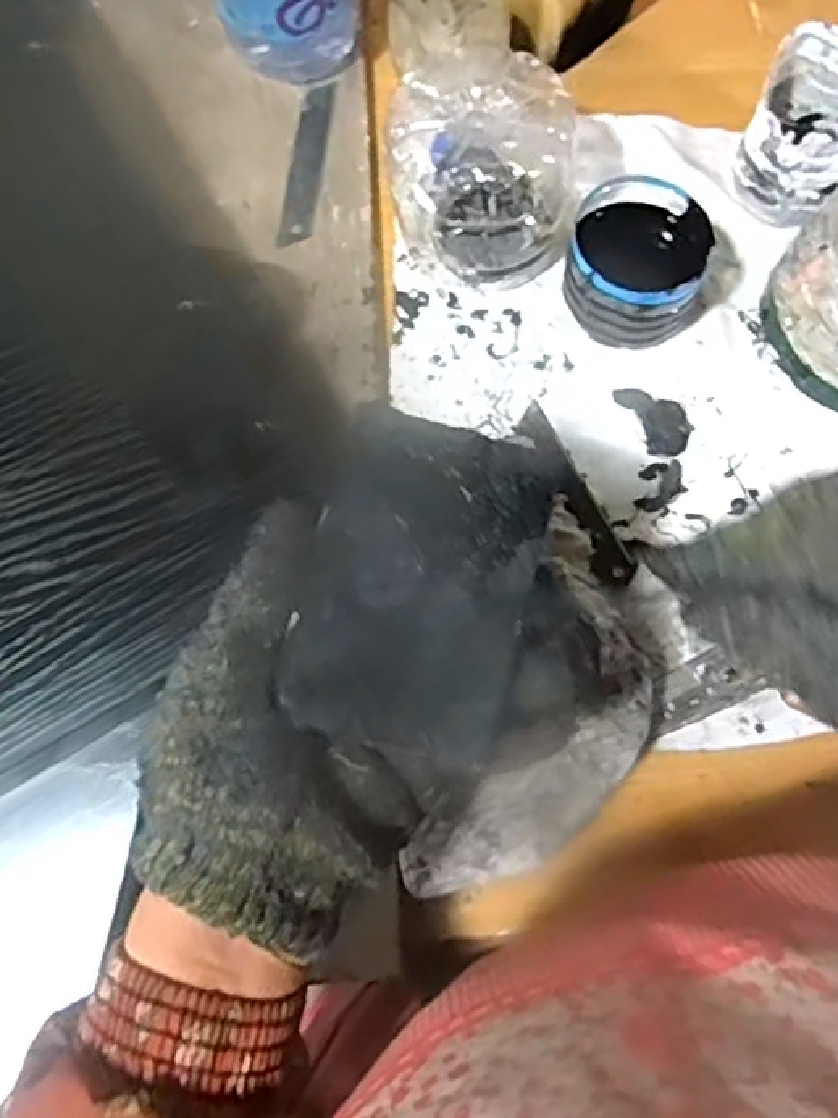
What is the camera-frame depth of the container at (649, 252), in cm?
43.6
